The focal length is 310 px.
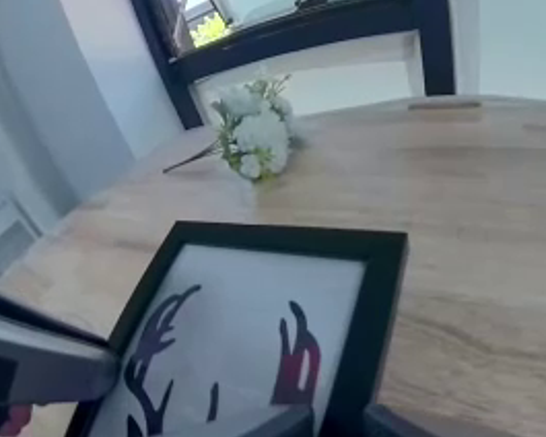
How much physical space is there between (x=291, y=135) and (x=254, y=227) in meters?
0.36

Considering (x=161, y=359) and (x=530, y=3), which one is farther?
(x=530, y=3)

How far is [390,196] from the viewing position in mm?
280

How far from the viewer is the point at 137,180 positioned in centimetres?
63.6

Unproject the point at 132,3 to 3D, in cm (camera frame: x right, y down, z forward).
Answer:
(-51.3, -75.5, 98.4)

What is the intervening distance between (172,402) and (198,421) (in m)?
0.02

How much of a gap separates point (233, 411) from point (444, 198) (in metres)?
0.24

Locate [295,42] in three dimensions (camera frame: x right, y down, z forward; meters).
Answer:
(0.052, -0.518, 0.863)

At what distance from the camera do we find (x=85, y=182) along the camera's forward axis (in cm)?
139.8

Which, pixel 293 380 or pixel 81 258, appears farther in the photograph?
pixel 81 258

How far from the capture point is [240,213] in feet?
1.16

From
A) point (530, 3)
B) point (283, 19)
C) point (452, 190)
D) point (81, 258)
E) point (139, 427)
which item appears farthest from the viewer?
point (283, 19)

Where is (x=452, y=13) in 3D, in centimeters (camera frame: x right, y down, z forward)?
(40.0, -50.6, 60.1)

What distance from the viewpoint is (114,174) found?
120.0 centimetres

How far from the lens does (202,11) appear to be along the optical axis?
120.4 centimetres

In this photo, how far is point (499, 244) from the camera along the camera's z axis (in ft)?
0.61

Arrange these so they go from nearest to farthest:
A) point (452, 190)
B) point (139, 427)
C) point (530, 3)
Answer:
1. point (139, 427)
2. point (452, 190)
3. point (530, 3)

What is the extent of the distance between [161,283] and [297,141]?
36.9 cm

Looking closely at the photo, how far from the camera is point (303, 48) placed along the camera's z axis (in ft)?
2.82

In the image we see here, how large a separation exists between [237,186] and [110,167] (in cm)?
98.8

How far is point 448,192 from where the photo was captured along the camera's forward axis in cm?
25.5

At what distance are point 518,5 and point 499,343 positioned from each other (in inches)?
33.93

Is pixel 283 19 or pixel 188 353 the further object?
pixel 283 19
